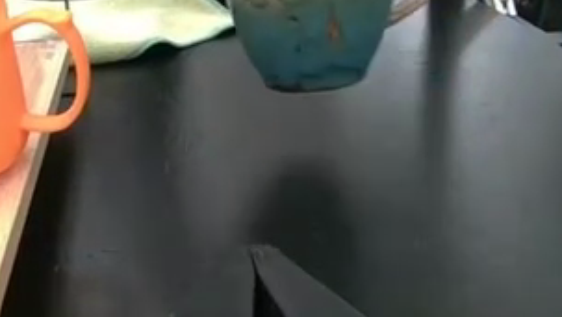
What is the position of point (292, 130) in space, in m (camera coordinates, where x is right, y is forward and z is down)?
(0.006, 0.411, -0.019)

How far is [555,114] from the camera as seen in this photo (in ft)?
1.412

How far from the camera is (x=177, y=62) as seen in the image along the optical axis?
1.670 feet

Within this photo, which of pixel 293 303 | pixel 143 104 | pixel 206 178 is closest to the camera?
pixel 293 303

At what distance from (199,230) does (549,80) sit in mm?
298

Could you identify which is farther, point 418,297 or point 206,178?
point 206,178

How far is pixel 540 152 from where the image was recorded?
1.272ft

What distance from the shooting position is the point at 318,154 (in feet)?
1.259

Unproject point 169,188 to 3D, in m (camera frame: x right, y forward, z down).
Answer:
(-0.067, 0.351, 0.018)

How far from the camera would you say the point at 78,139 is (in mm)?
398

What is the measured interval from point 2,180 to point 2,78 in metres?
0.051

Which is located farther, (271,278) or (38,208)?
(38,208)

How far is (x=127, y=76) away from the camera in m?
0.487

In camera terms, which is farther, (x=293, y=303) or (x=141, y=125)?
(x=141, y=125)

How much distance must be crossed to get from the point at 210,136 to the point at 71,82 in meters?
0.148

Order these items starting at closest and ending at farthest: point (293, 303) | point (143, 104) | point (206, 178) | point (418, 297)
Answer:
point (293, 303) → point (418, 297) → point (206, 178) → point (143, 104)

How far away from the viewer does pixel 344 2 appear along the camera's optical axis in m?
0.318

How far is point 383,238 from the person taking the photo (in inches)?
12.48

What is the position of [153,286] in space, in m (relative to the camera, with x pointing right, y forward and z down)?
(-0.062, 0.282, 0.061)

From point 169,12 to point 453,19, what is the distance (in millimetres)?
267

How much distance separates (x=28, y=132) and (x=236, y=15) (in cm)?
13.1

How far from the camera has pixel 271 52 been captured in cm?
33.7

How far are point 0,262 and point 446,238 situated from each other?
0.215 m
